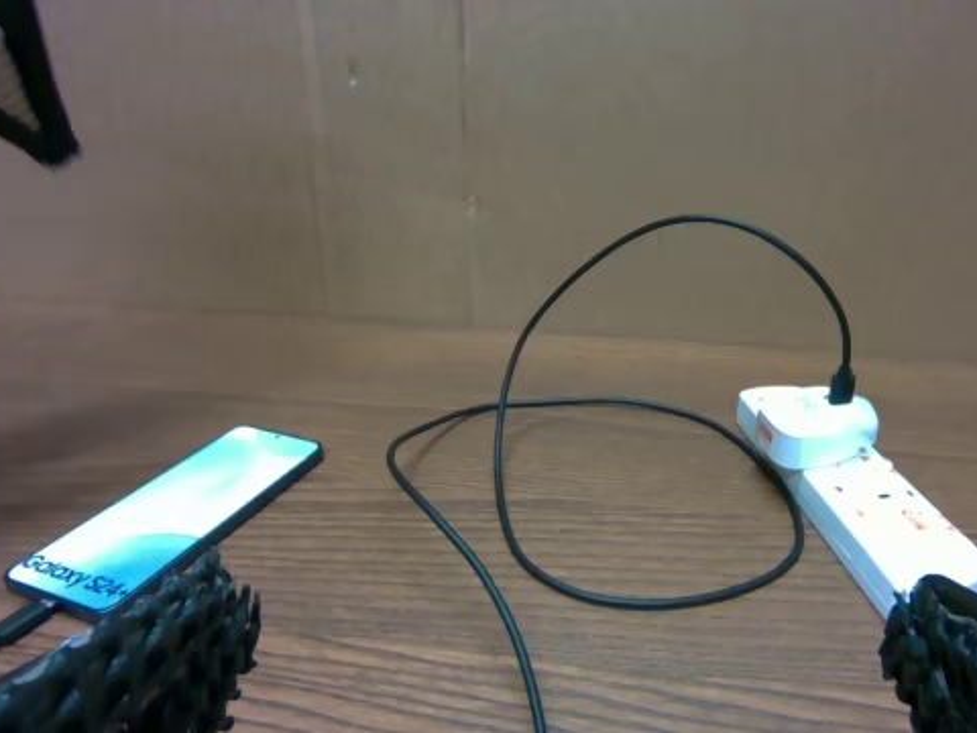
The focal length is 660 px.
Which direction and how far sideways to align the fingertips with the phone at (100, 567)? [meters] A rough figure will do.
0.25 meters left

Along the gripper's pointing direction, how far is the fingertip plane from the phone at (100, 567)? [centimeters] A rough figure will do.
~19 centimeters

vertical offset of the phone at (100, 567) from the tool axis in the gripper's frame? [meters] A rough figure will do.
0.16 meters down

